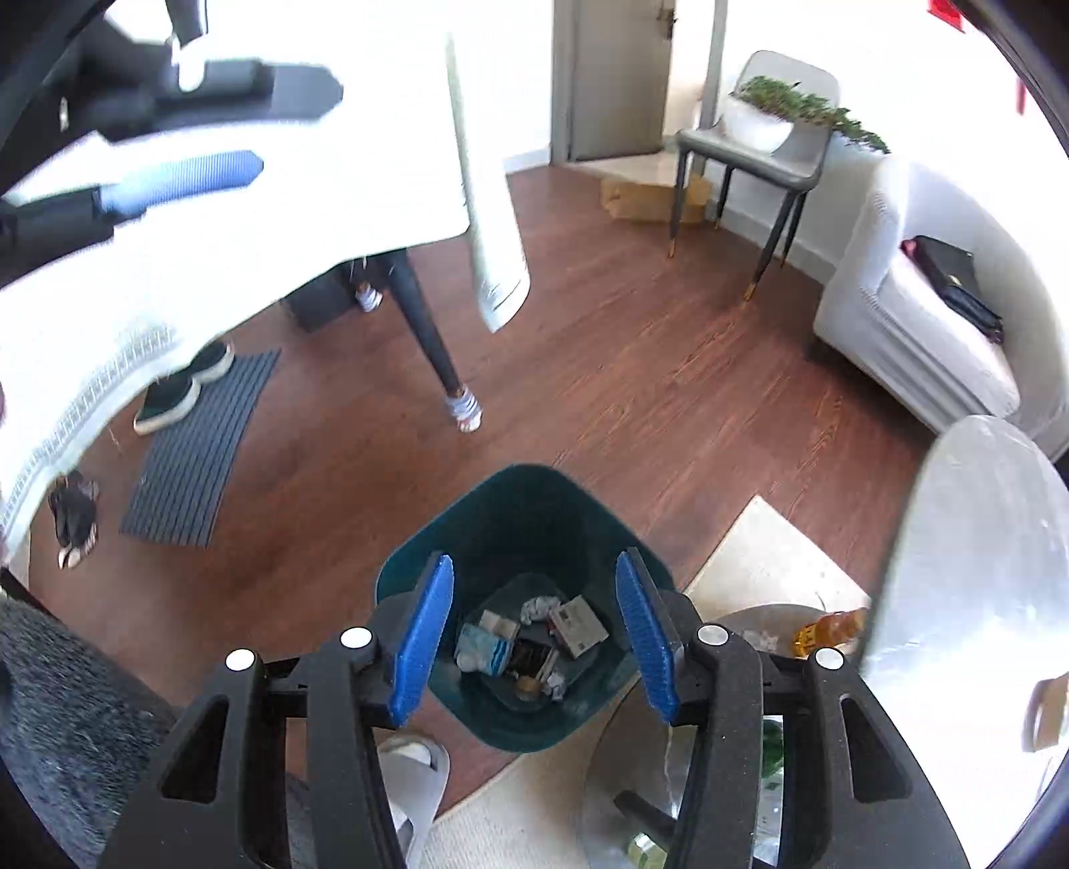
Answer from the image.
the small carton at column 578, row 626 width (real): 0.058 metres
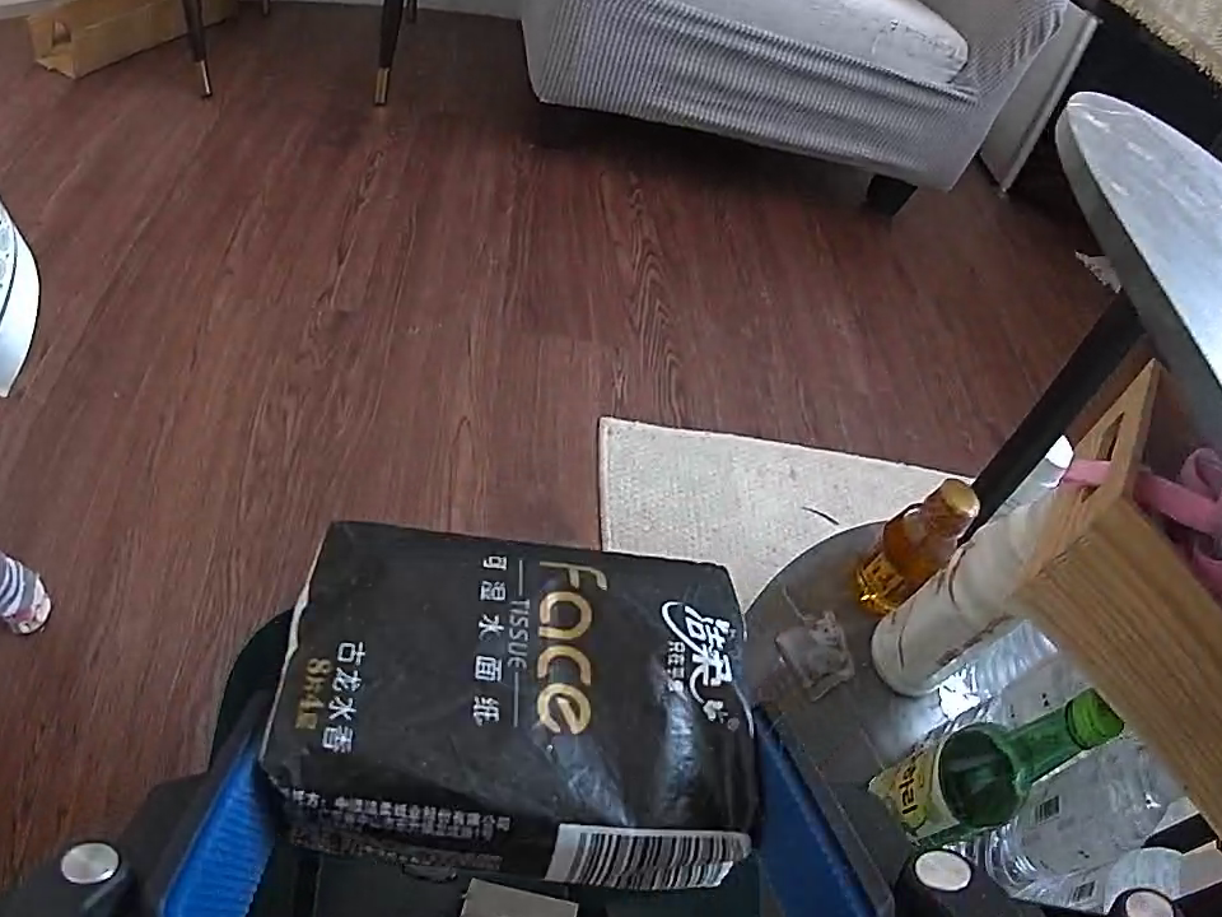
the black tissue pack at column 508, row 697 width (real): 0.068 metres
